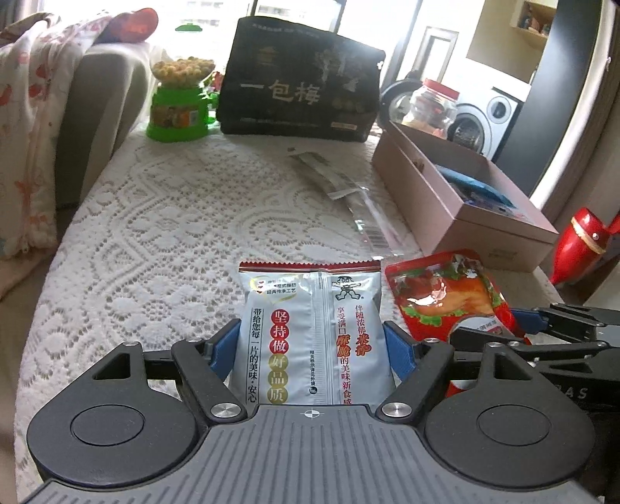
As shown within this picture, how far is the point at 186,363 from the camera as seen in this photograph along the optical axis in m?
0.079

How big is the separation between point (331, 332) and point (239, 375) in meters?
0.047

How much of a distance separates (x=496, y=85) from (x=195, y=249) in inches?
79.19

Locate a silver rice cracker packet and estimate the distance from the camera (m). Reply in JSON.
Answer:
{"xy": [310, 330], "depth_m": 0.133}

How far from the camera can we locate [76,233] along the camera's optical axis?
174 millimetres

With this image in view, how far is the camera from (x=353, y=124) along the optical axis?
410mm

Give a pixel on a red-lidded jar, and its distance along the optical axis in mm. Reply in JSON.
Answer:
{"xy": [433, 105], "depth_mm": 389}

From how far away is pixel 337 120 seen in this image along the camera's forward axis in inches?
15.54

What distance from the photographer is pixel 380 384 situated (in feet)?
0.382

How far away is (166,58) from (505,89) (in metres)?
1.883

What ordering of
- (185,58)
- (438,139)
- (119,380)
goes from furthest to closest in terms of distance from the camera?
1. (438,139)
2. (185,58)
3. (119,380)

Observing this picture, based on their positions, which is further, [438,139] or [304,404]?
[438,139]

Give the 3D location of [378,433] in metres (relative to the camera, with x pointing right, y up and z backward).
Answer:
(0.015, -0.038, -0.053)

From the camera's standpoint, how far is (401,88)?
5.519 feet

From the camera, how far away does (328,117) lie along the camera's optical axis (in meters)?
0.385

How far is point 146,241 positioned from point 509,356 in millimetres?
224

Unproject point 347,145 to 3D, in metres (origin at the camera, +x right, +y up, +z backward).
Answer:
(0.055, 0.167, -0.414)

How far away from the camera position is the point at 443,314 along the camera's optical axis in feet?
0.629

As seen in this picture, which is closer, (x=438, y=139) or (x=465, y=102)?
(x=438, y=139)
